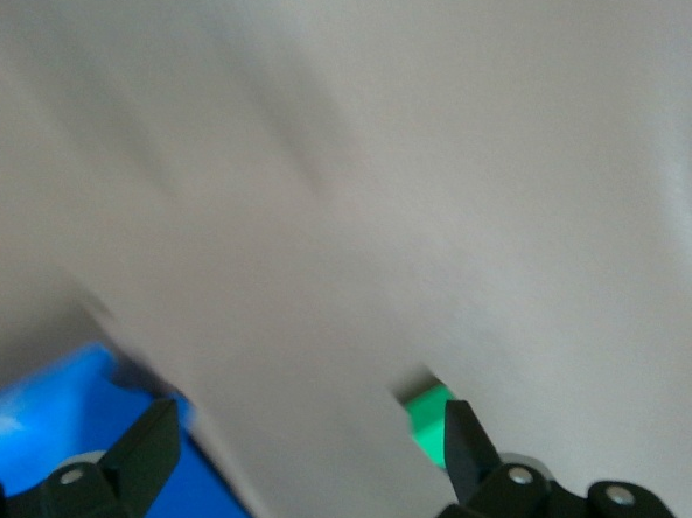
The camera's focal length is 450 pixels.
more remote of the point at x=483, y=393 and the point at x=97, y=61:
The point at x=483, y=393
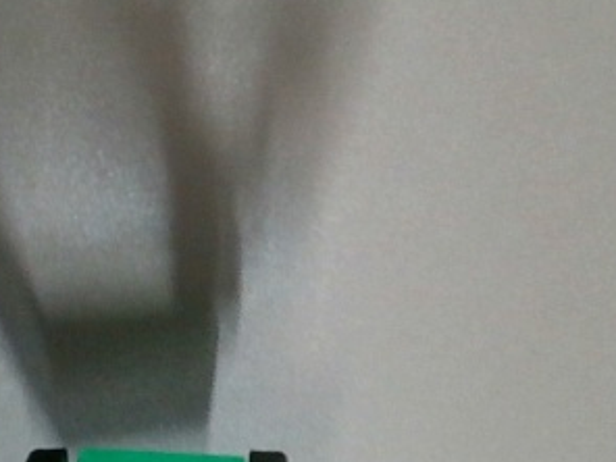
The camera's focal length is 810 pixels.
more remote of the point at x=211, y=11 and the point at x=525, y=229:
The point at x=525, y=229
